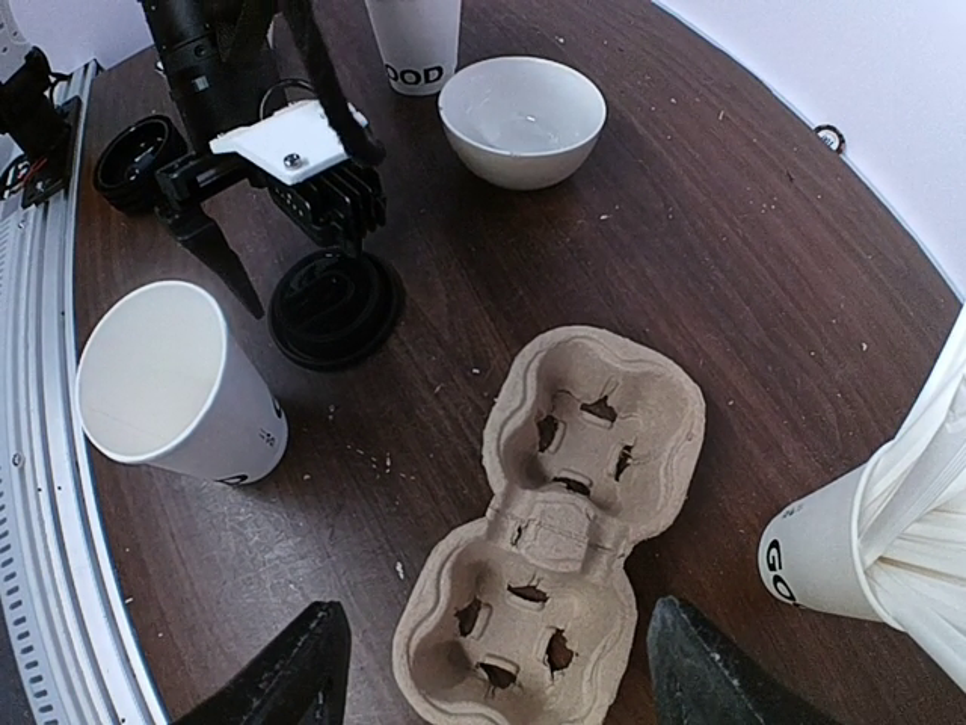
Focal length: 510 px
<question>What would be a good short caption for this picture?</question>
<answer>Robot gripper over a coffee supplies table</answer>
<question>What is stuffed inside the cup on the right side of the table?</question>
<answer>The cup on the right has thin white paper-like material in it.</answer>
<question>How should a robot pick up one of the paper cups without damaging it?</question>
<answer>Grip it gently around the sides so the thin wall doesn't get crushed.</answer>
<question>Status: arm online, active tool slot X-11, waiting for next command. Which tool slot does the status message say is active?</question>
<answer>X-11</answer>
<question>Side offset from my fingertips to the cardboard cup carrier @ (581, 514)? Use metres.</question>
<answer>Right 0.041m</answer>
